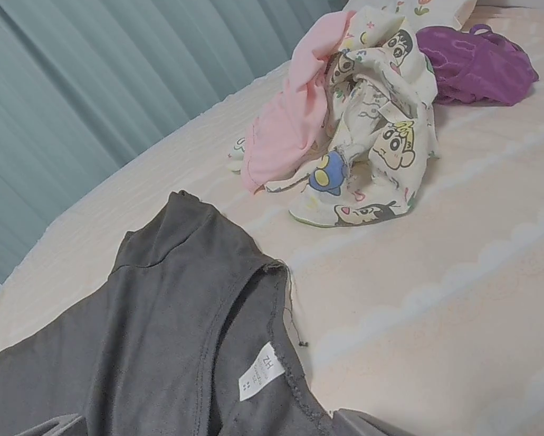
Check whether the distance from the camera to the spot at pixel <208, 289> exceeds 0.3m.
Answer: Nope
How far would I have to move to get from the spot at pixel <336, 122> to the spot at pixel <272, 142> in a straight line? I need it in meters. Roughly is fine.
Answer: 0.07m
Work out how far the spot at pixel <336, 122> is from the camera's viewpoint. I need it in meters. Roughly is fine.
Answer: 0.29m
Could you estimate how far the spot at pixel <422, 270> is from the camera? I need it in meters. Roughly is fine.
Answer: 0.17m
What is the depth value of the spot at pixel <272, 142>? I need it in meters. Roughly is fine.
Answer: 0.32m
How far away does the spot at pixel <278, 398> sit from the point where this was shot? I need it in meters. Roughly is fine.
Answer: 0.12m
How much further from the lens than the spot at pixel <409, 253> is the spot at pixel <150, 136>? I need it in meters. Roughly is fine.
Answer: 1.29m
